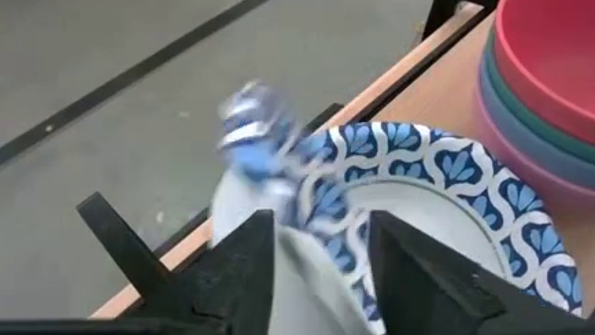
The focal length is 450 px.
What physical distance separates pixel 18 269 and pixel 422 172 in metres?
1.348

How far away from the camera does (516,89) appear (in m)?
0.247

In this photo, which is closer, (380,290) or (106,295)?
(380,290)

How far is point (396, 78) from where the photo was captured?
0.414 metres

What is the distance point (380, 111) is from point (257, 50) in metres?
1.397

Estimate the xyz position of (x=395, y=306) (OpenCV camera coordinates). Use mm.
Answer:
(19, 27, 87)

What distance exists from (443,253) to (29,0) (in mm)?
2292

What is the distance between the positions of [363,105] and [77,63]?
160.9 centimetres

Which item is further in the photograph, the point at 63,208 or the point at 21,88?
the point at 21,88

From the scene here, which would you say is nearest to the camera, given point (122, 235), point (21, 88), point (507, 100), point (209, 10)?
point (122, 235)

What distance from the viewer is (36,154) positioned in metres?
1.469

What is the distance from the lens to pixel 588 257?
30.4 cm

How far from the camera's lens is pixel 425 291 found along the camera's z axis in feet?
0.240

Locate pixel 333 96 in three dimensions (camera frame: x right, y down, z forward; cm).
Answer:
(12.7, -25.0, 156.6)

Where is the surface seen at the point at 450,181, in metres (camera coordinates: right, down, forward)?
(0.100, 0.009, 0.294)

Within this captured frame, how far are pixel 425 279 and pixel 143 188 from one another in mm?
1414

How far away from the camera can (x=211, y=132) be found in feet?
4.912

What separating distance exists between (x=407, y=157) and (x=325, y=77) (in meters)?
1.357

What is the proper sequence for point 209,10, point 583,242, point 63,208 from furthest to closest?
1. point 209,10
2. point 63,208
3. point 583,242

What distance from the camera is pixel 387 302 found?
0.298 ft

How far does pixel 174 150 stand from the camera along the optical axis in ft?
4.795

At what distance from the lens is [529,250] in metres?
0.262

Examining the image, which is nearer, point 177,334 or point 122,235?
point 177,334
